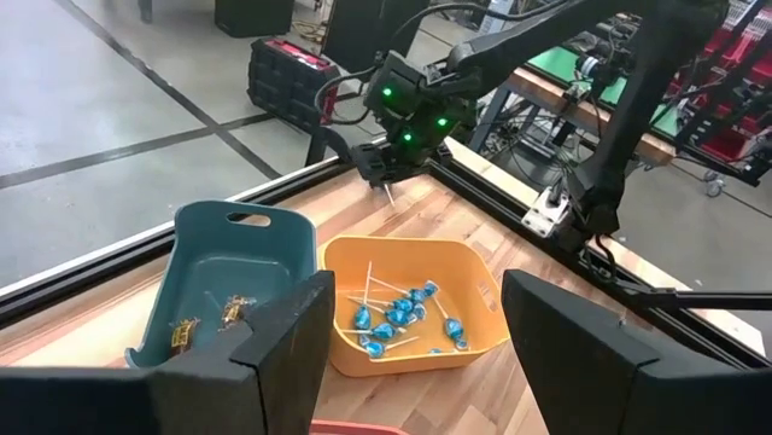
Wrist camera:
<question>Please state the horizontal and vertical adjustment that aligns the gripper's axis with the orange bin seen at x=484, y=296. A rough figure will do.</question>
<answer>0.10 m to the right, then 0.19 m down.</answer>
<question>What distance is the teal bin seen at x=198, y=261 from the camera at? A rough figure will do.</question>
<answer>Approx. 0.45 m.</answer>
<question>Which way must you shift to be aligned with the teal bin seen at x=198, y=261: left or right?</question>
<answer>Left.</answer>
